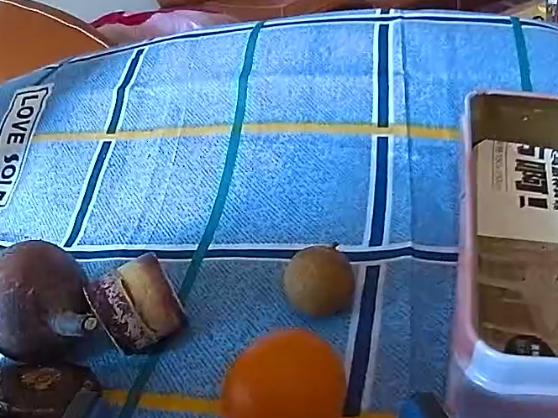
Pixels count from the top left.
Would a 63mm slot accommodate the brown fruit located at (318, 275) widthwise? yep
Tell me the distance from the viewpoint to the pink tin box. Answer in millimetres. 115mm
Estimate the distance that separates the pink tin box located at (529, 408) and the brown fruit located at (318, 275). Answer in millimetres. 91mm
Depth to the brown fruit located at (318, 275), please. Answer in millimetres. 186mm
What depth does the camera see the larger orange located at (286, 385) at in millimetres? 142mm
